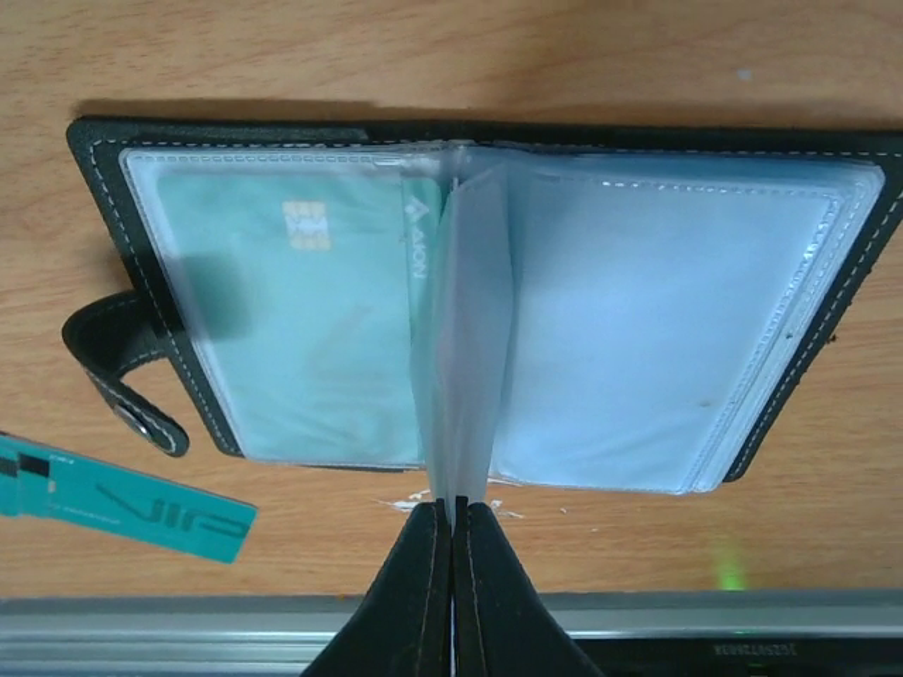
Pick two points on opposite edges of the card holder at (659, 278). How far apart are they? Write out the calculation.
Actual span ~ 16.5 cm
Edge pixels: (110, 300), (839, 318)
Apparent span = sqrt((839 - 110)**2 + (318 - 300)**2) = 729 px
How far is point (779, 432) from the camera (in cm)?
15.3
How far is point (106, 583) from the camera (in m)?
0.258
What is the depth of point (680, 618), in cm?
24.6
